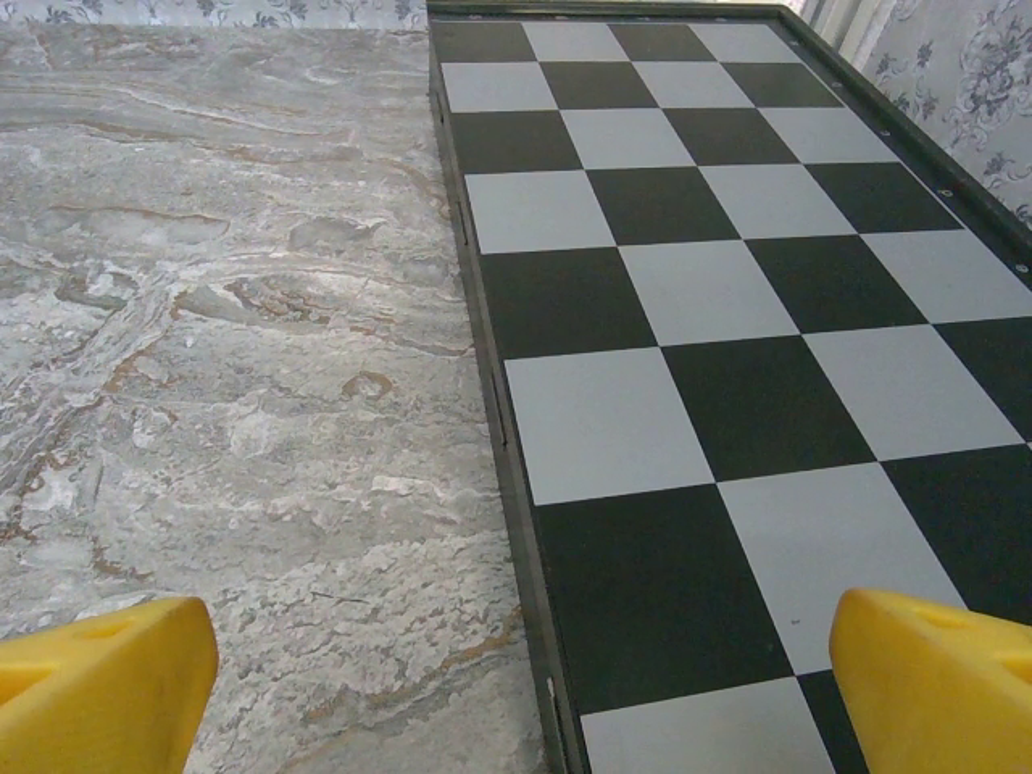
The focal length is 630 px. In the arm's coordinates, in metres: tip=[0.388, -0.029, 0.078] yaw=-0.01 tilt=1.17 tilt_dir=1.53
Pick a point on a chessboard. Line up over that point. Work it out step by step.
Chessboard: at (726, 242)
Where the gripper would land: (507, 729)
Offset right in the image ≈ 0.064 m
Offset up in the image ≈ 0.122 m
Image right, in the arm's axes = (cos(yaw), sin(yaw)) = (cos(-0.01), sin(-0.01)) = (1.000, -0.010)
Image up, in the arm's axes = (-sin(yaw), cos(yaw)) = (0.010, 1.000)
Move = offset right × image right + offset up × image up = 0.064 × (1.000, -0.010) + 0.122 × (0.010, 1.000) = (0.065, 0.121) m
New position = tip + move = (0.388, -0.029) + (0.065, 0.121) = (0.453, 0.092) m
Length of the move = √(0.065² + 0.121²) = 0.137 m
Already lined up (within 0.02 m)? 0.137 ≥ 0.02, so no
